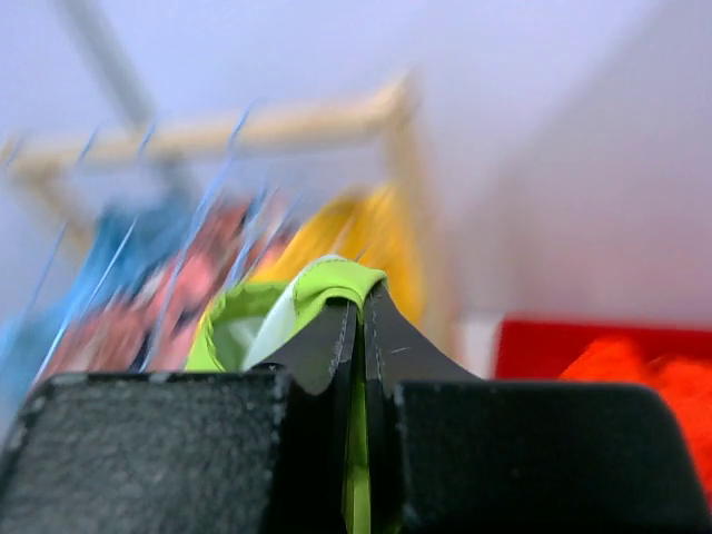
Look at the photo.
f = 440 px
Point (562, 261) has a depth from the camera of 69.3 cm.
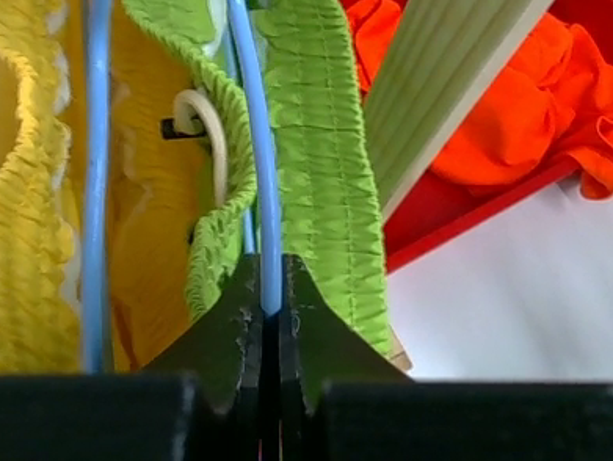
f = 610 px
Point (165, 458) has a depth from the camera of 3.3 cm.
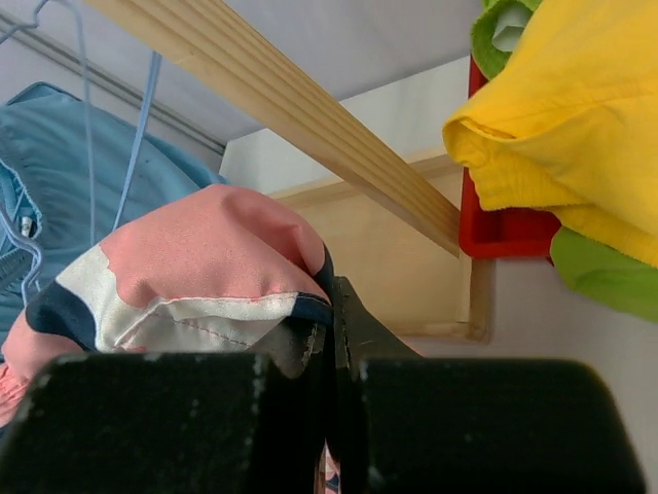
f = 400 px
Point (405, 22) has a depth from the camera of 54.9 cm.
